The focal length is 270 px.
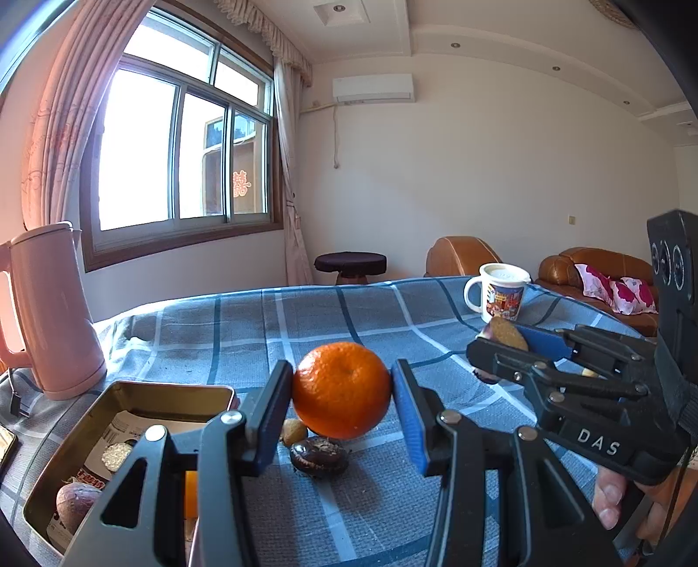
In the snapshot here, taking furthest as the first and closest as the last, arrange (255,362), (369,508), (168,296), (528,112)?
1. (528,112)
2. (168,296)
3. (255,362)
4. (369,508)

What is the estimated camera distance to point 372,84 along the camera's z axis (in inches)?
77.17

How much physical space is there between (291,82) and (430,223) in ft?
6.350

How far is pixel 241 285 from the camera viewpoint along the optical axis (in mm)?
1849

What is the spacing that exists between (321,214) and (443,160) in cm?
132.1

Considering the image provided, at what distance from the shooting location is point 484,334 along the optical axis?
0.468 ft

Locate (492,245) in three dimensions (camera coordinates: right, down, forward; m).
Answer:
(1.482, -0.520, 2.277)

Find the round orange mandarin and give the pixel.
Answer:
(341,390)

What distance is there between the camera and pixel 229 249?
1682 millimetres

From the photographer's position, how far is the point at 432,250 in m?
1.861

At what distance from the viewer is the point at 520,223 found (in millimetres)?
2133

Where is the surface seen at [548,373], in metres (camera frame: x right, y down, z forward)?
(0.096, 0.035, 0.093)

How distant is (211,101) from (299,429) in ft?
6.678

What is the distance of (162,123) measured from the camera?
100.5cm

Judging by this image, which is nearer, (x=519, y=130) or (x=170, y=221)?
(x=170, y=221)

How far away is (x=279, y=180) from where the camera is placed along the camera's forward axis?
2245mm

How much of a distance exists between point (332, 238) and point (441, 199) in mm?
1151

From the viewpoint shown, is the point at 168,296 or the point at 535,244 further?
the point at 535,244
